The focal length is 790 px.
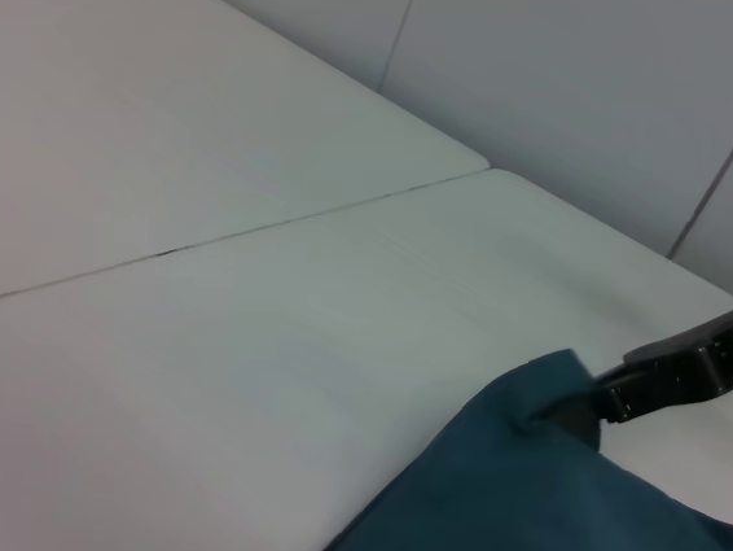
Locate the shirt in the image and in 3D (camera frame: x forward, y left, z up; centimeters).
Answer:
[556, 504], at (39.5, -9.4, -11.5)

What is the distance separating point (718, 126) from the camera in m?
0.758

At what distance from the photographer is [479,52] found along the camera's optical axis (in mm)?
878

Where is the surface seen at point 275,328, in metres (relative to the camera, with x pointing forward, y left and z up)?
(0.460, 0.054, -0.031)

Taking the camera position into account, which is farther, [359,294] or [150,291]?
[359,294]

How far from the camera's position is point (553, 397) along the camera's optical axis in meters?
0.456

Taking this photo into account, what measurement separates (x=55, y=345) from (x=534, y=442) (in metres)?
0.255

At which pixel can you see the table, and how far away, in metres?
[518, 252], 0.676 metres

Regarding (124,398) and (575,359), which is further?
(575,359)

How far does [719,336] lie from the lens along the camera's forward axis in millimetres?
435

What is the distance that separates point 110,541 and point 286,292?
8.71 inches

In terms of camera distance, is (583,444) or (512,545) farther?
(583,444)

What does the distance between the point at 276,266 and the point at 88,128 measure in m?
0.202

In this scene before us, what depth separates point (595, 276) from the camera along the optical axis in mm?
684

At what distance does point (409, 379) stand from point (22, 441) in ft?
0.705

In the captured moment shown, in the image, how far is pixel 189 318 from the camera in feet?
1.449

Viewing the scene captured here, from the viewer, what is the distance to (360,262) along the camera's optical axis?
566mm

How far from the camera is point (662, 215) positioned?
0.806 m

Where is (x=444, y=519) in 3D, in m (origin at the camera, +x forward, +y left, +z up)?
(0.369, -0.037, -0.114)
